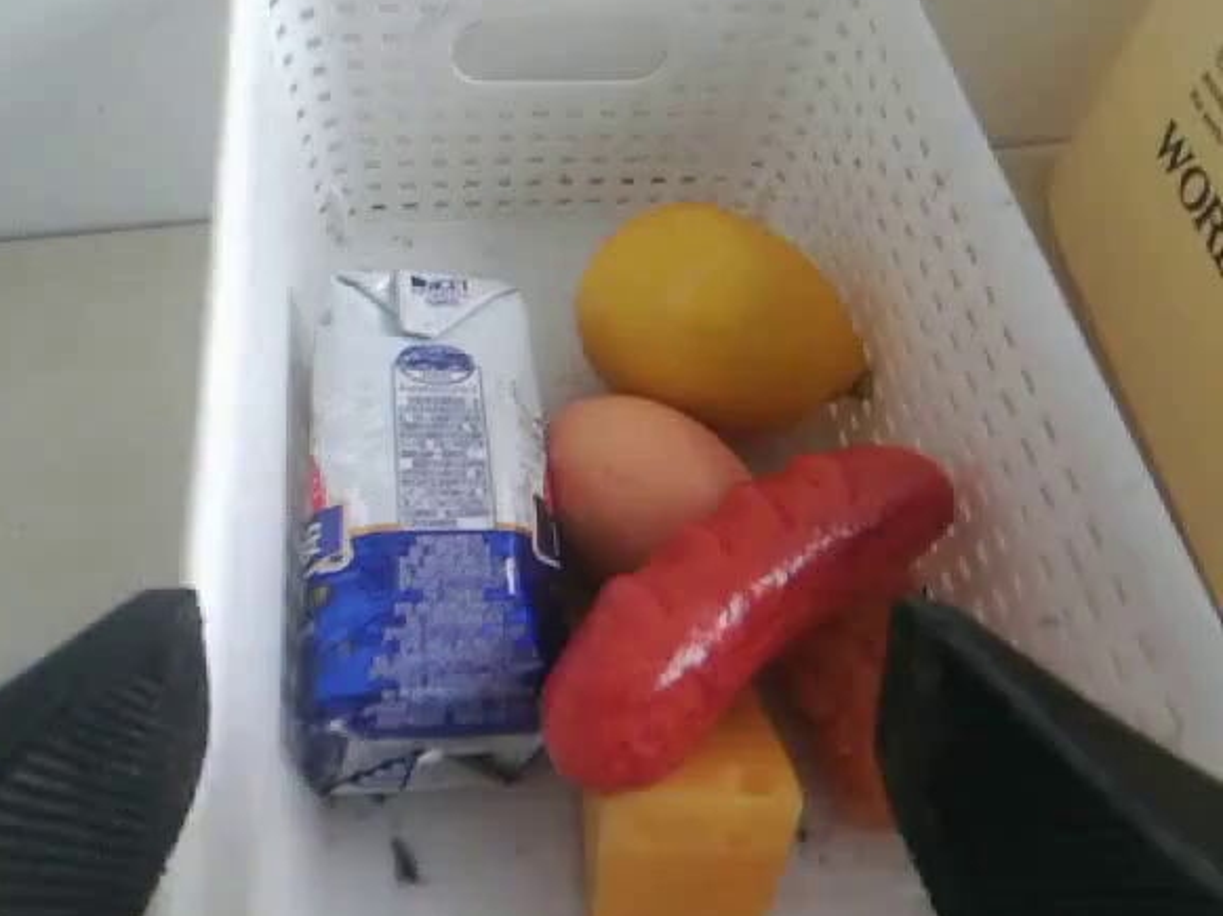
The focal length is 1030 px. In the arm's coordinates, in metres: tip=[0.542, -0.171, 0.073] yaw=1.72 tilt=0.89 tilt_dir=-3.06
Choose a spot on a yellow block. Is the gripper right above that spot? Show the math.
Yellow block: at (691, 841)
Spot straight below the gripper: (508, 808)
Error right in the image ≈ 0.027 m
Error up in the image ≈ -0.011 m
Image right, in the arm's axes = (cos(yaw), sin(yaw)) = (cos(1.72), sin(1.72)) = (-0.149, 0.989)
Image up, in the arm's axes = (-sin(yaw), cos(yaw)) = (-0.989, -0.149)
Move = error right * image right + error up * image up = 0.027 * (-0.149, 0.989) + (-0.011) * (-0.989, -0.149) = (0.007, 0.028) m
Goal = tip + move = (0.542, -0.171) + (0.007, 0.028) = (0.549, -0.143) m
Distance to move = sqrt(0.007^2 + 0.028^2) = 0.029 m
Lined up (within 0.02 m)? 0.029 >= 0.02, so no
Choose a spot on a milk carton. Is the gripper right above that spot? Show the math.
Milk carton: at (424, 521)
Spot straight below the gripper: (508, 808)
Error right in the image ≈ -0.020 m
Error up in the image ≈ 0.041 m
Image right, in the arm's axes = (cos(yaw), sin(yaw)) = (cos(1.72), sin(1.72)) = (-0.149, 0.989)
Image up, in the arm's axes = (-sin(yaw), cos(yaw)) = (-0.989, -0.149)
Move = error right * image right + error up * image up = -0.020 * (-0.149, 0.989) + 0.041 * (-0.989, -0.149) = (-0.038, -0.026) m
Goal = tip + move = (0.542, -0.171) + (-0.038, -0.026) = (0.504, -0.197) m
Distance to move = sqrt((-0.038)^2 + (-0.026)^2) = 0.046 m
Lined up (within 0.02 m)? 0.046 >= 0.02, so no
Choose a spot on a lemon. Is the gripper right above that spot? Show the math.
Lemon: at (712, 314)
Spot straight below the gripper: (508, 808)
Error right in the image ≈ 0.040 m
Error up in the image ≈ 0.096 m
Image right, in the arm's axes = (cos(yaw), sin(yaw)) = (cos(1.72), sin(1.72)) = (-0.149, 0.989)
Image up, in the arm's axes = (-sin(yaw), cos(yaw)) = (-0.989, -0.149)
Move = error right * image right + error up * image up = 0.040 * (-0.149, 0.989) + 0.096 * (-0.989, -0.149) = (-0.101, 0.025) m
Goal = tip + move = (0.542, -0.171) + (-0.101, 0.025) = (0.441, -0.146) m
Distance to move = sqrt((-0.101)^2 + 0.025^2) = 0.104 m
Lined up (within 0.02 m)? 0.104 >= 0.02, so no
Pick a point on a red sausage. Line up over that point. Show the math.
Red sausage: at (748, 609)
Spot straight below the gripper: (508, 808)
Error right in the image ≈ 0.036 m
Error up in the image ≈ 0.023 m
Image right, in the arm's axes = (cos(yaw), sin(yaw)) = (cos(1.72), sin(1.72)) = (-0.149, 0.989)
Image up, in the arm's axes = (-sin(yaw), cos(yaw)) = (-0.989, -0.149)
Move = error right * image right + error up * image up = 0.036 * (-0.149, 0.989) + 0.023 * (-0.989, -0.149) = (-0.028, 0.032) m
Goal = tip + move = (0.542, -0.171) + (-0.028, 0.032) = (0.514, -0.139) m
Distance to move = sqrt((-0.028)^2 + 0.032^2) = 0.043 m
Lined up to begin with (within 0.02 m)? 0.043 >= 0.02, so no
